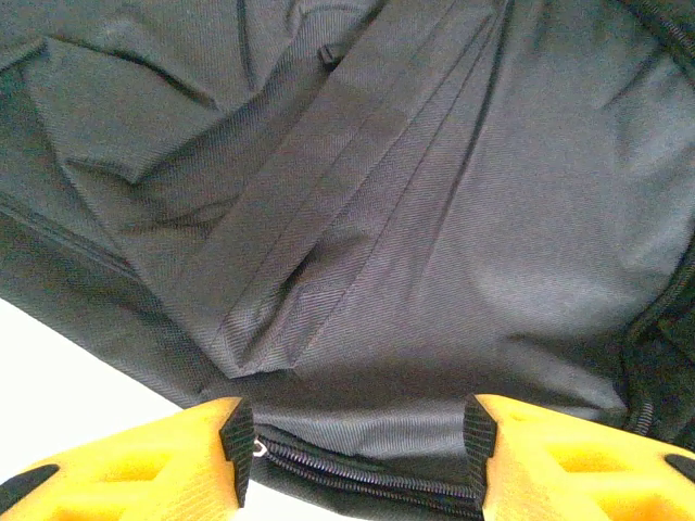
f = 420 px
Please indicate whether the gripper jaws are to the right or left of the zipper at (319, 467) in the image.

Right

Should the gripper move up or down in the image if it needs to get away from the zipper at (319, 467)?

Up

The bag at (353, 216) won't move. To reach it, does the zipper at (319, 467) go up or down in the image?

Up

